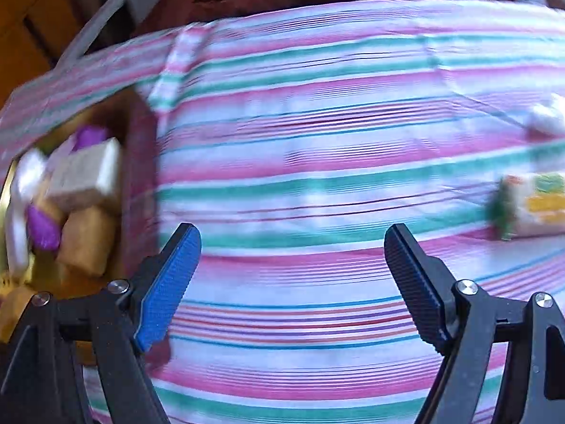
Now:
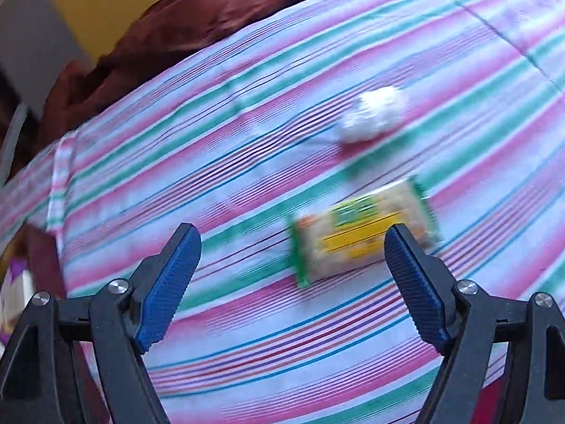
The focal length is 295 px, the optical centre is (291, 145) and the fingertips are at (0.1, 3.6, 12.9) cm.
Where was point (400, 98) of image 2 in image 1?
out of view
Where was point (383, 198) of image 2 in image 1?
out of view
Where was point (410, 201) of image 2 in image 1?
out of view
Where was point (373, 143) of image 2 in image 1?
[551, 139]
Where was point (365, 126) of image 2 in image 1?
[552, 121]
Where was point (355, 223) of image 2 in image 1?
[549, 193]
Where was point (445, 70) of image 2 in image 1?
out of view
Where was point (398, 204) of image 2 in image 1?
out of view
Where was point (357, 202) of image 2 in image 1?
[550, 177]
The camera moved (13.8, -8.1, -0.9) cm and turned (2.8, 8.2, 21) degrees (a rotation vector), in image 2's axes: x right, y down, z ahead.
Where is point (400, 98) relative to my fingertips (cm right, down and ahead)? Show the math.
Same point in image 1: out of view, so can't triangulate
Depth ≈ 24.7 cm
Right of the camera ≈ 9.6 cm
Down from the camera ≈ -4.2 cm
From the fingertips = (right, down, depth) - fingertips = (9.6, -4.2, 24.7) - (0.1, 3.6, 12.9) = (9.5, -7.8, 11.8) cm
Would closing now pinch that exact spot? no
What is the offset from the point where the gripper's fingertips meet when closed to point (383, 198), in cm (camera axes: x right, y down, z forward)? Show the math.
Same point in image 1: out of view, so can't triangulate
Depth ≈ 20.8 cm
Right of the camera ≈ 6.8 cm
Down from the camera ≈ 3.9 cm
From the fingertips = (right, down, depth) - fingertips = (6.8, 3.9, 20.8) - (0.1, 3.6, 12.9) = (6.7, 0.3, 7.9) cm
Would closing now pinch that exact spot? no
